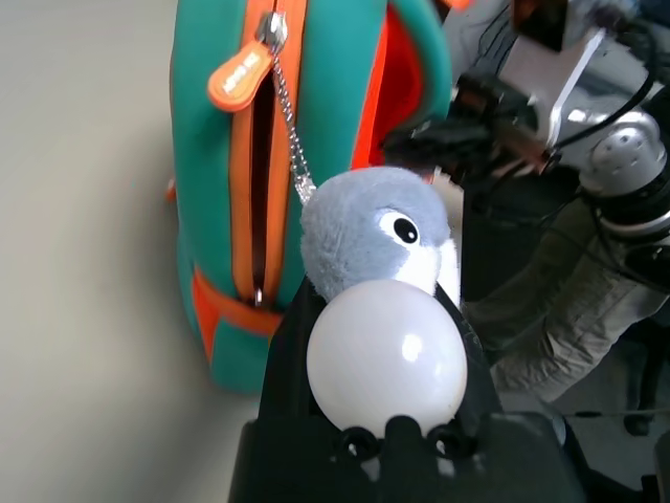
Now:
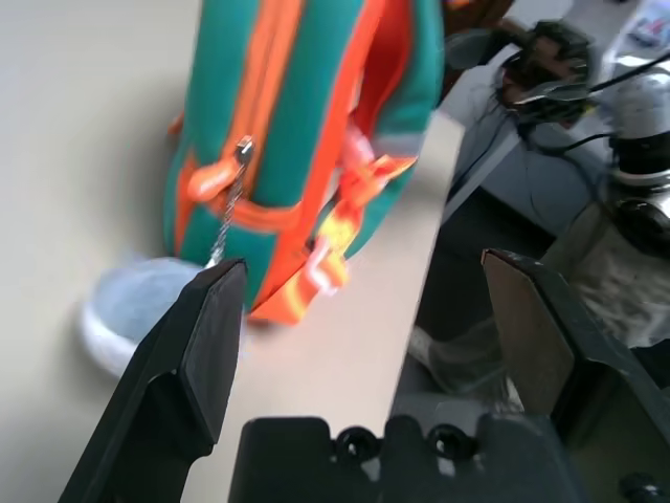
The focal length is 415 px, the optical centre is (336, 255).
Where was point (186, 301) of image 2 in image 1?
on the gripper
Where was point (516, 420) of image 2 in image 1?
on the gripper
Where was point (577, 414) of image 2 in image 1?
on the gripper
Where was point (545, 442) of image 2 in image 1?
on the gripper
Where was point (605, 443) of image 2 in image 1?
on the gripper
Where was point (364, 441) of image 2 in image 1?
on the gripper
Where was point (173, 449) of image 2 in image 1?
on the gripper
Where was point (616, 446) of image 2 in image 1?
on the gripper
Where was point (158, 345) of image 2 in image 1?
on the gripper
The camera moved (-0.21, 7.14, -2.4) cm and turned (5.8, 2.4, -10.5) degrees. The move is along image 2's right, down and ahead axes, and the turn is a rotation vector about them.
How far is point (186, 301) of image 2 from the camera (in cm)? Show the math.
Same point in image 1: it moves with the camera, so can't triangulate
Depth by eye ≈ 9.5 cm
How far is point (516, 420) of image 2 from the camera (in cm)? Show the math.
Same point in image 1: it moves with the camera, so can't triangulate
Depth by eye ≈ 6.2 cm
